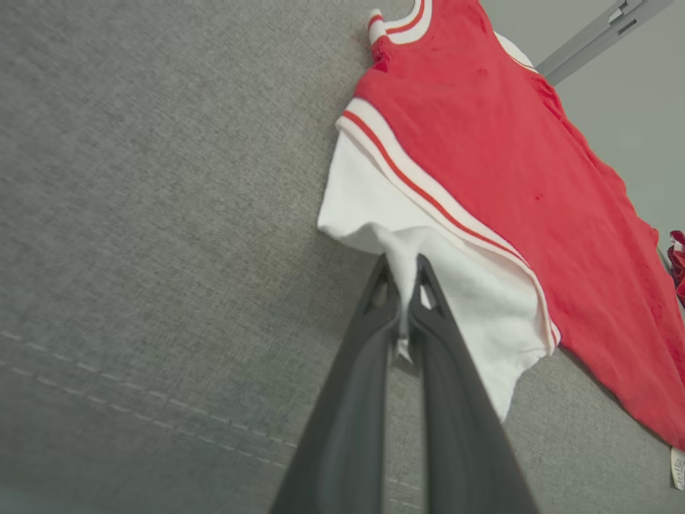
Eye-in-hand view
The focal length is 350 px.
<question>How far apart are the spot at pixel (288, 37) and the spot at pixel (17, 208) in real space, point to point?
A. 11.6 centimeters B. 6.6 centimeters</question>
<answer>A</answer>
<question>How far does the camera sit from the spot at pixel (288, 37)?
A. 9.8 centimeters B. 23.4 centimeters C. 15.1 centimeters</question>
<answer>C</answer>
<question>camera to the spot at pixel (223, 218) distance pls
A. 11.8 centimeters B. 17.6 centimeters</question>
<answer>A</answer>
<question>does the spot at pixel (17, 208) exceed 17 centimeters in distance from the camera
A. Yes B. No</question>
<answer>B</answer>
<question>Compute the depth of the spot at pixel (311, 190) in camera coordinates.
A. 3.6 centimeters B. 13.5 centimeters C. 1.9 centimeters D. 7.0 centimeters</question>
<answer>B</answer>
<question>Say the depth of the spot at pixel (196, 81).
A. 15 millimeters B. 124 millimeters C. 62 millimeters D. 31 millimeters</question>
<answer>B</answer>
